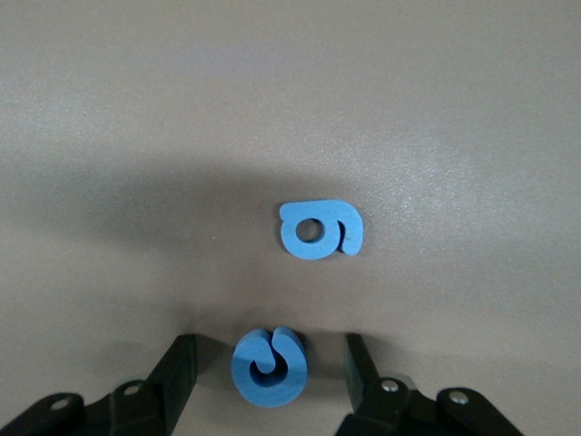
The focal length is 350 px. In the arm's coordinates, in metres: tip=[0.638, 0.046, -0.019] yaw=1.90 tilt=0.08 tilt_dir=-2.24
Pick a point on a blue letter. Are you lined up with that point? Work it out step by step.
Blue letter: at (269, 366)
Where the gripper would land: (269, 347)
Error right in the image ≈ 0.002 m
Error up in the image ≈ 0.000 m
Image right, in the arm's axes = (cos(yaw), sin(yaw)) = (cos(1.90), sin(1.90)) = (-0.323, 0.946)
Image up, in the arm's axes = (-sin(yaw), cos(yaw)) = (-0.946, -0.323)
Move = error right × image right + error up × image up = 0.002 × (-0.323, 0.946) + 0.000 × (-0.946, -0.323) = (-0.001, 0.002) m
Goal = tip + move = (0.638, 0.046) + (-0.001, 0.002) = (0.637, 0.048) m
Distance to move = √((-0.001)² + 0.002²) = 0.002 m
Lined up (within 0.02 m)? 0.002 < 0.02, so yes
